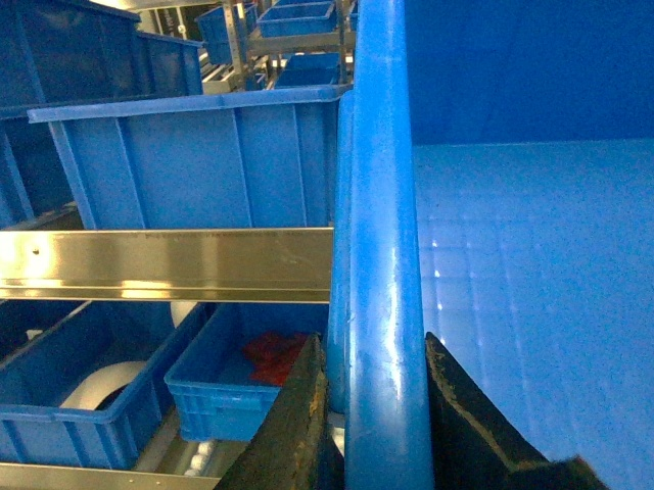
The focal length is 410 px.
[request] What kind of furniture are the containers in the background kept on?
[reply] They are kept on metal shelving.
[request] Less than 35 cm between the lens and the surface at (590, 278)?
[reply] Yes.
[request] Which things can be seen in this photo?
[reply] Blue bins, metal shelves, a dark red item, white rounded objects, black gripper fingers
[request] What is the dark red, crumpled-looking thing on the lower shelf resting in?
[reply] It is resting in a blue bin.
[request] Give the depth of the large blue crate seen at (195, 163) relative to the camera. (Unit: centimeters)
[reply] 46.9 cm.
[request] Work out how much farther the surface at (471, 158) lies from the camera than the surface at (388, 403) does. (Unit: centimeters)
[reply] 21.4 cm.
